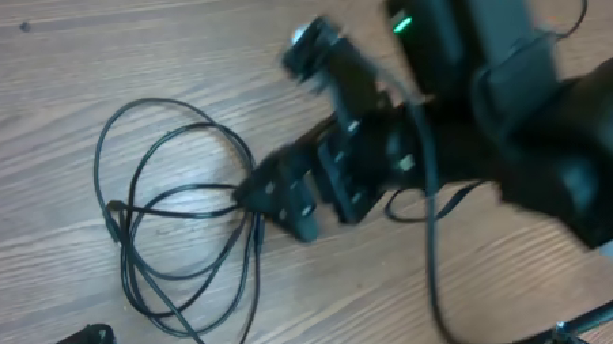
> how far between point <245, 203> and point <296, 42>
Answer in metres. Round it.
0.13
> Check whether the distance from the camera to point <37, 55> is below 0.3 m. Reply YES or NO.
NO
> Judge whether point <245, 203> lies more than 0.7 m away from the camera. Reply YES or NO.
NO
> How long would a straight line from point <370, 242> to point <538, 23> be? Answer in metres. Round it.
0.46
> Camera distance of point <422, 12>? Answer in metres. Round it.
0.22
